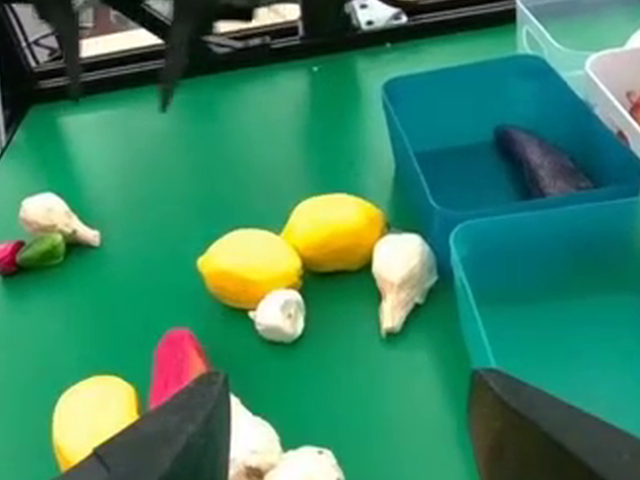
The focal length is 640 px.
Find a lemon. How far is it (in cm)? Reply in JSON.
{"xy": [251, 262], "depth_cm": 40.7}
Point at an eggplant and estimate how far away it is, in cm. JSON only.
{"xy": [552, 178], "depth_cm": 43.3}
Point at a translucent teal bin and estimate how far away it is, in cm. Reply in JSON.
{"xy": [609, 307], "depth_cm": 37.9}
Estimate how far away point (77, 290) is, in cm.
48.1
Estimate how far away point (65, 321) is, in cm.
45.7
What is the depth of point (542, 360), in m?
0.360
